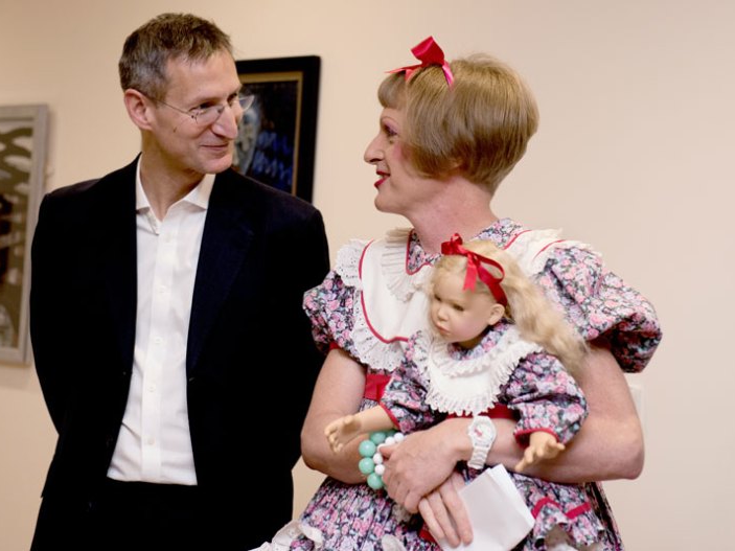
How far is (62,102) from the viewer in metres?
3.96

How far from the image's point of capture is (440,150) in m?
1.61

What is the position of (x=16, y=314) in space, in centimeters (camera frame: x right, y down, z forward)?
(-151, 17, 404)

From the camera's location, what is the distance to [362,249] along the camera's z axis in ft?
6.00

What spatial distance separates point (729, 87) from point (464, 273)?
151 cm

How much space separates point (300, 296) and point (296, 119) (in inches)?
49.4

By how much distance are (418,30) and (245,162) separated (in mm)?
819

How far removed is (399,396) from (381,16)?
1.96m

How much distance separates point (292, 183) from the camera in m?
3.38

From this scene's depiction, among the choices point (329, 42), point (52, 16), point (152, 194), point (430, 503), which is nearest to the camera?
point (430, 503)

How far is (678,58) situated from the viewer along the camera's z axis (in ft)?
8.86

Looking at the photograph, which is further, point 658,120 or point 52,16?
point 52,16

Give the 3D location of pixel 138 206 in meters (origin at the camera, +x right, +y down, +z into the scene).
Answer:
(-0.55, -0.17, 2.27)

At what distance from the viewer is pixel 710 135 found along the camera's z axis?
2646mm

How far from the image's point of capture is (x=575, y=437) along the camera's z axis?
1.51 meters

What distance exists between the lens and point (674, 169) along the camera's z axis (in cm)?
270

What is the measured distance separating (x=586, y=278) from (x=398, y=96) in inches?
18.6

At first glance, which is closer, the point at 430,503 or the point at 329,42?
the point at 430,503

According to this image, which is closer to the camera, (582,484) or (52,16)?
(582,484)

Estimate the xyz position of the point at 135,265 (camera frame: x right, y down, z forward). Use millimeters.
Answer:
(-549, -25, 2221)

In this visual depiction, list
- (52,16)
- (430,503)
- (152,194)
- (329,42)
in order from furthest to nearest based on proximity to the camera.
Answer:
(52,16) → (329,42) → (152,194) → (430,503)

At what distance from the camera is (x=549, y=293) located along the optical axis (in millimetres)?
1566

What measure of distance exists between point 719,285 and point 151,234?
1556 millimetres
